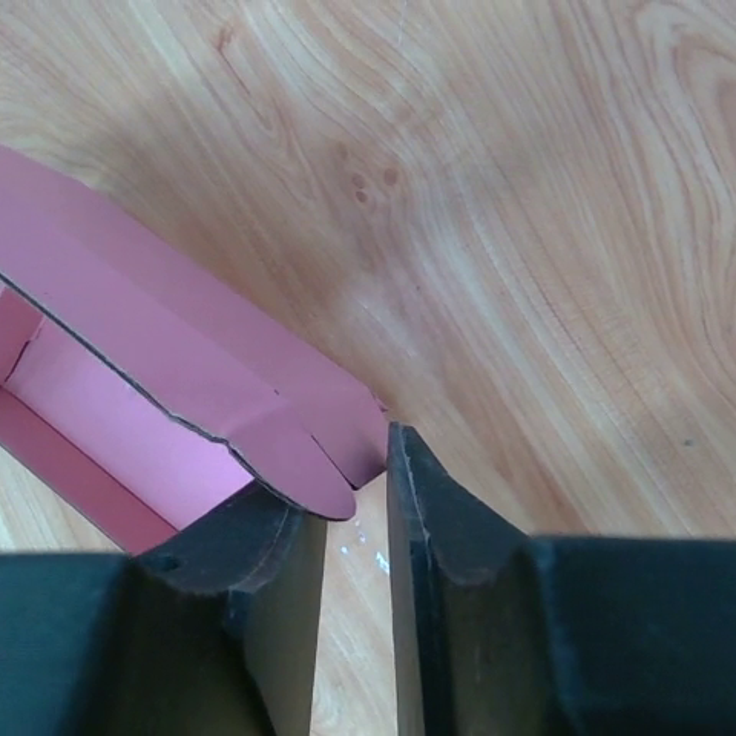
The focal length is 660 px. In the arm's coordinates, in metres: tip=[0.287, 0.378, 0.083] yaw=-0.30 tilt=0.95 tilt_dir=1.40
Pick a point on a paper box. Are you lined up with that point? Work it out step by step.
Paper box: pixel (111, 325)
Spot straight below the gripper: (376, 432)
Gap right in the picture ≈ -0.029 m
Gap up in the picture ≈ 0.022 m
Picture right, in the arm's axes = (cos(yaw), sin(yaw)) = (cos(-0.30), sin(-0.30)) = (0.955, -0.296)
Picture up, in the arm's axes = (-sin(yaw), cos(yaw)) = (0.296, 0.955)
Move = gap right × picture right + gap up × picture up = -0.029 × (0.955, -0.296) + 0.022 × (0.296, 0.955) = (-0.021, 0.030) m
Target = tip + move = (0.287, 0.378) + (-0.021, 0.030) = (0.266, 0.408) m
Length of the move = √((-0.021)² + 0.030²) = 0.037 m
Lined up (within 0.02 m)? 0.037 ≥ 0.02, so no
